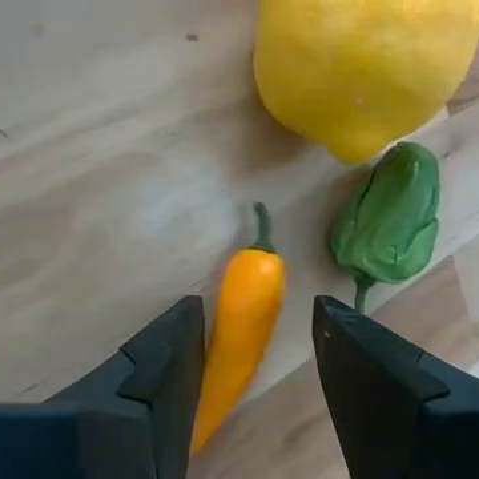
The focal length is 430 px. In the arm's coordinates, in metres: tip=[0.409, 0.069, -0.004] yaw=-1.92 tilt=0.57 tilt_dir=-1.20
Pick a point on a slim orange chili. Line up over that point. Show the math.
Slim orange chili: at (237, 334)
Going straight down, the gripper lands at: (263, 318)
Error right in the picture ≈ -0.008 m
Error up in the picture ≈ -0.003 m
Picture right, in the arm's axes = (cos(yaw), sin(yaw)) = (cos(-1.92), sin(-1.92)) = (-0.342, -0.940)
Picture up, in the arm's axes = (-sin(yaw), cos(yaw)) = (0.940, -0.342)
Move = error right × picture right + error up × picture up = -0.008 × (-0.342, -0.940) + (-0.003) × (0.940, -0.342) = (0.000, 0.009) m
Target = tip + move = (0.409, 0.069) + (0.000, 0.009) = (0.409, 0.078) m
Distance to move = √(0.000² + 0.009²) = 0.009 m
Lined up already (within 0.02 m)? 0.009 < 0.02, so yes
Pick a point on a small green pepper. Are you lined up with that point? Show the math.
Small green pepper: at (390, 220)
Going straight down, the gripper lands at: (263, 318)
Error right in the picture ≈ 0.033 m
Error up in the picture ≈ 0.025 m
Picture right, in the arm's axes = (cos(yaw), sin(yaw)) = (cos(-1.92), sin(-1.92)) = (-0.342, -0.940)
Picture up, in the arm's axes = (-sin(yaw), cos(yaw)) = (0.940, -0.342)
Move = error right × picture right + error up × picture up = 0.033 × (-0.342, -0.940) + 0.025 × (0.940, -0.342) = (0.012, -0.040) m
Target = tip + move = (0.409, 0.069) + (0.012, -0.040) = (0.421, 0.029) m
Distance to move = √(0.012² + (-0.040)²) = 0.042 m
Lined up (within 0.02 m)? 0.042 ≥ 0.02, so no
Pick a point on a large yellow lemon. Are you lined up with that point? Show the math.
Large yellow lemon: at (367, 60)
Going straight down, the gripper lands at: (263, 318)
Error right in the picture ≈ 0.003 m
Error up in the picture ≈ 0.053 m
Picture right, in the arm's axes = (cos(yaw), sin(yaw)) = (cos(-1.92), sin(-1.92)) = (-0.342, -0.940)
Picture up, in the arm's axes = (-sin(yaw), cos(yaw)) = (0.940, -0.342)
Move = error right × picture right + error up × picture up = 0.003 × (-0.342, -0.940) + 0.053 × (0.940, -0.342) = (0.049, -0.021) m
Target = tip + move = (0.409, 0.069) + (0.049, -0.021) = (0.458, 0.048) m
Distance to move = √(0.049² + (-0.021)²) = 0.053 m
Lined up (within 0.02 m)? 0.053 ≥ 0.02, so no
